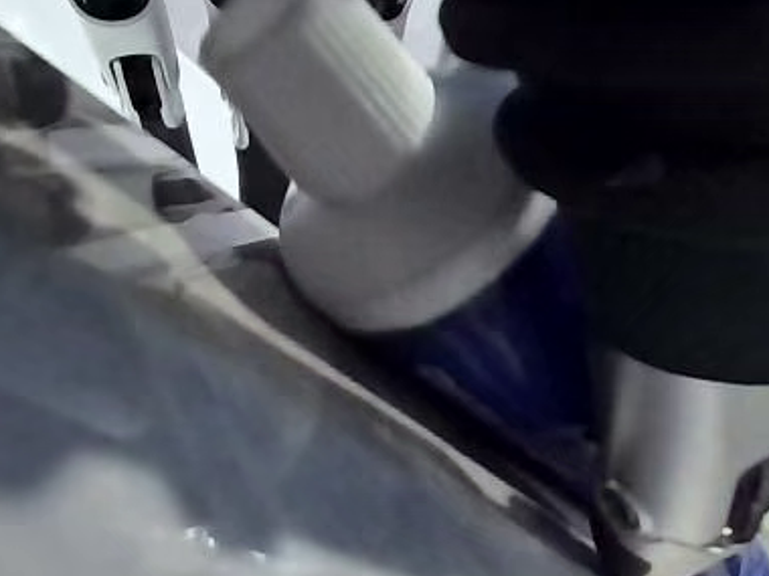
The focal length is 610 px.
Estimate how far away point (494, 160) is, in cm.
7.4
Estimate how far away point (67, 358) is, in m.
0.130
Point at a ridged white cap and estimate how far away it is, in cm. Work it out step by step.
Location: (332, 93)
Edges: (258, 133), (386, 24)
Size in pixels = sqrt((386 - 258)^2 + (133 - 24)^2) = 168 px
Real size: about 2.4 cm
Distance = focal length * real size / size in pixels = 610 * 2.4 / 168 = 8.7 cm
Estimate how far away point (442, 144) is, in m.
0.079
